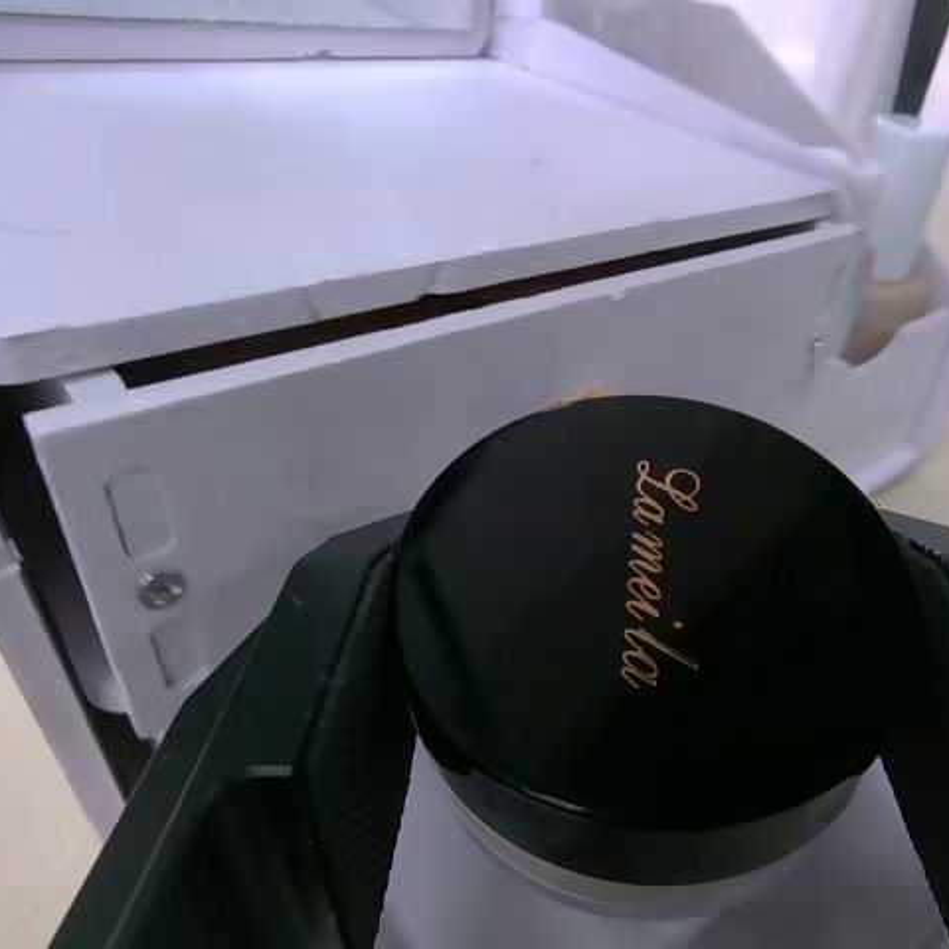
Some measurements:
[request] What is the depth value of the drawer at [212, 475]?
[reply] 9.6 centimeters
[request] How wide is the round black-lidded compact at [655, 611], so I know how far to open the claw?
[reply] 4.8 centimeters
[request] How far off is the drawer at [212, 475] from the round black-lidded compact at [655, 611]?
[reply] 5.9 centimeters
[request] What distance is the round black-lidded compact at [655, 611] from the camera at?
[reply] 7.2 centimeters
